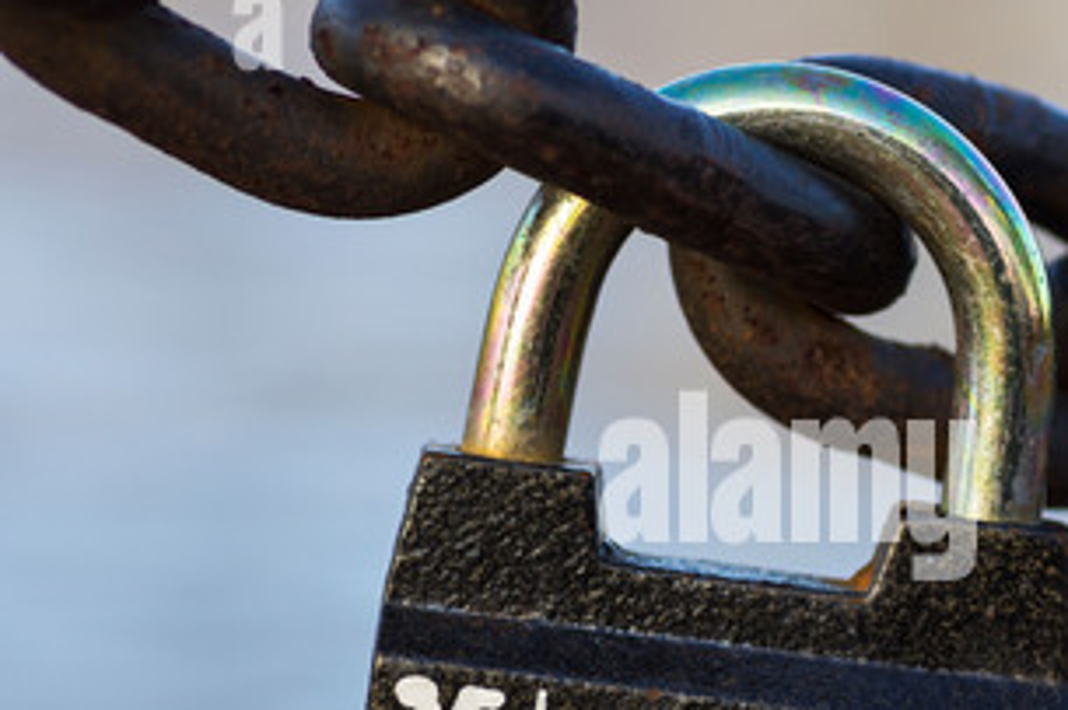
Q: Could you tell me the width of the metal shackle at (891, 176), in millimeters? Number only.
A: 52
